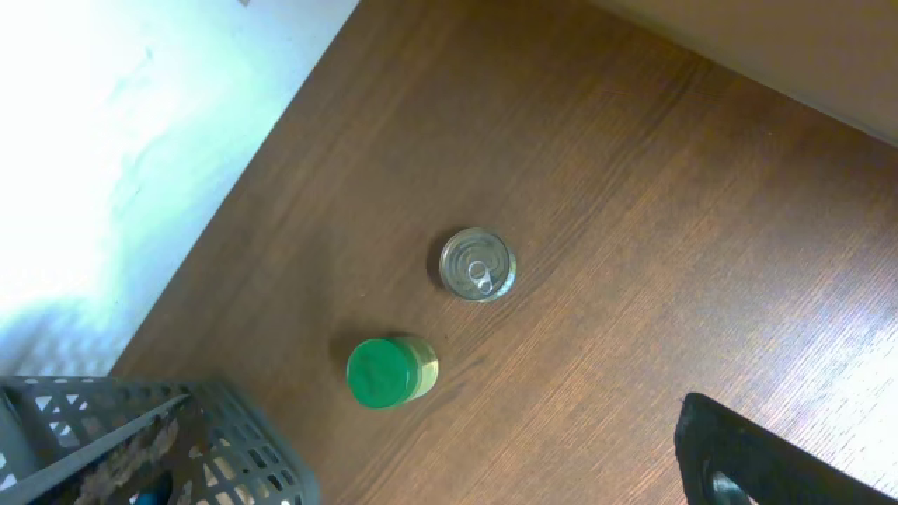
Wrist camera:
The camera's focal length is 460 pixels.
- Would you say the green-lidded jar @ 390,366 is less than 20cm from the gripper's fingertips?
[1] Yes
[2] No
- 2
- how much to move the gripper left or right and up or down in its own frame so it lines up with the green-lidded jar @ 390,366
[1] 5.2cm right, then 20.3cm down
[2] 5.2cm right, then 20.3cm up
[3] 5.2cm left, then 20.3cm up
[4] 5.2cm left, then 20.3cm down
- 4
